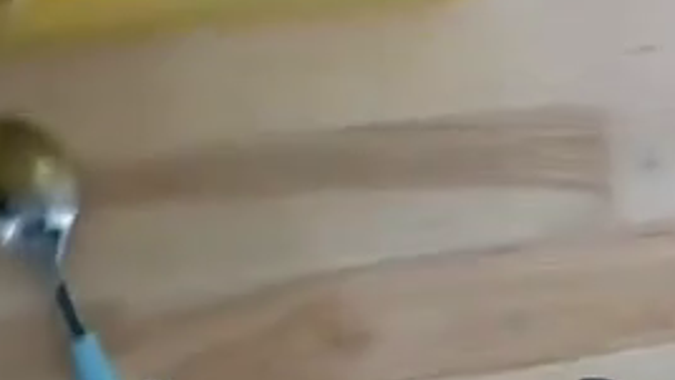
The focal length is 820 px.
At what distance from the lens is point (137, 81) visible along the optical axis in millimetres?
252

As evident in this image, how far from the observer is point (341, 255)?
264 mm

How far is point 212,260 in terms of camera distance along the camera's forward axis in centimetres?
25.5

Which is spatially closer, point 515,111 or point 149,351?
point 149,351

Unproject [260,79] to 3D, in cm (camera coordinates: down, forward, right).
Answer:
(-3.4, 26.1, -2.4)

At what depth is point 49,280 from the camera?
243mm

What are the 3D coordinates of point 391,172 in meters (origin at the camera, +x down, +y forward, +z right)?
(-0.005, 0.269, 0.017)

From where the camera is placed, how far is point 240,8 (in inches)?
10.18

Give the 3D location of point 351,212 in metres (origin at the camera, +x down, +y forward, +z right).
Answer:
(0.008, 0.265, 0.004)

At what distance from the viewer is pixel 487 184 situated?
276 mm

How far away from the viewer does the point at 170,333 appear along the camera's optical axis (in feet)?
0.822

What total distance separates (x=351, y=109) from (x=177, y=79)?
56mm

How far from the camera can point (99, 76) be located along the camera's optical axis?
0.820 ft

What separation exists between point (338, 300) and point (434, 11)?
9.9cm

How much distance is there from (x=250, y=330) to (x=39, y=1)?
11.4cm

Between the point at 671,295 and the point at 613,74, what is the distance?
0.262 ft

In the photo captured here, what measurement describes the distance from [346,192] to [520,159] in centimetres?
6.1

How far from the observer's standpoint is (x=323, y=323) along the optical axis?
0.858 ft

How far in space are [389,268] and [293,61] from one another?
0.239 feet

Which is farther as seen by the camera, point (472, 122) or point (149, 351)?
point (472, 122)
